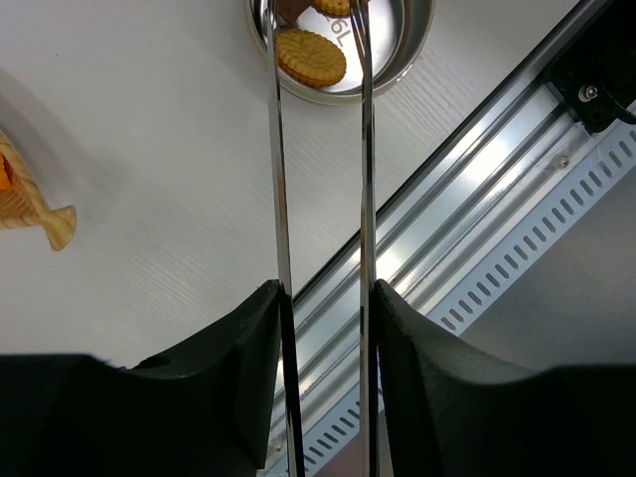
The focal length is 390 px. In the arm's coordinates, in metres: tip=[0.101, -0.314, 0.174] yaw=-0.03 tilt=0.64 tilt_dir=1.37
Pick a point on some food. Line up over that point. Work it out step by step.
Food: pixel (310, 59)
Going straight down, the gripper lands at: (301, 214)
Offset right in the picture ~ 0.005 m
Offset up in the picture ~ 0.105 m
Picture right, in the arm's axes = (cos(yaw), sin(yaw)) = (cos(-0.03), sin(-0.03)) = (1.000, -0.030)
Picture up, in the arm's axes = (-sin(yaw), cos(yaw)) = (0.030, 1.000)
Move = offset right * picture right + offset up * picture up = 0.005 * (1.000, -0.030) + 0.105 * (0.030, 1.000) = (0.008, 0.105) m
Goal = tip + move = (0.101, -0.314) + (0.008, 0.105) = (0.109, -0.209) m
Distance to move = sqrt(0.008**2 + 0.105**2) = 0.105 m
Lined up already (within 0.02 m)? 0.105 >= 0.02, so no
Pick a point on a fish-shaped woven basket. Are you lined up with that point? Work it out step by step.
Fish-shaped woven basket: pixel (23, 204)
Going straight down, the gripper lands at: (301, 214)
Offset right in the picture ~ -0.184 m
Offset up in the picture ~ 0.019 m
Picture right, in the arm's axes = (cos(yaw), sin(yaw)) = (cos(-0.03), sin(-0.03)) = (1.000, -0.030)
Picture up, in the arm's axes = (-sin(yaw), cos(yaw)) = (0.030, 1.000)
Move = offset right * picture right + offset up * picture up = -0.184 * (1.000, -0.030) + 0.019 * (0.030, 1.000) = (-0.183, 0.025) m
Goal = tip + move = (0.101, -0.314) + (-0.183, 0.025) = (-0.082, -0.289) m
Distance to move = sqrt((-0.183)**2 + 0.025**2) = 0.185 m
Lined up (within 0.02 m)? 0.185 >= 0.02, so no
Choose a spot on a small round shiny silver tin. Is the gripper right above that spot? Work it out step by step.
Small round shiny silver tin: pixel (400, 22)
Going straight down, the gripper lands at: (301, 214)
Offset right in the picture ~ 0.070 m
Offset up in the picture ~ 0.136 m
Picture right, in the arm's axes = (cos(yaw), sin(yaw)) = (cos(-0.03), sin(-0.03)) = (1.000, -0.030)
Picture up, in the arm's axes = (-sin(yaw), cos(yaw)) = (0.030, 1.000)
Move = offset right * picture right + offset up * picture up = 0.070 * (1.000, -0.030) + 0.136 * (0.030, 1.000) = (0.074, 0.134) m
Goal = tip + move = (0.101, -0.314) + (0.074, 0.134) = (0.175, -0.180) m
Distance to move = sqrt(0.074**2 + 0.134**2) = 0.153 m
Lined up (within 0.02 m)? 0.153 >= 0.02, so no
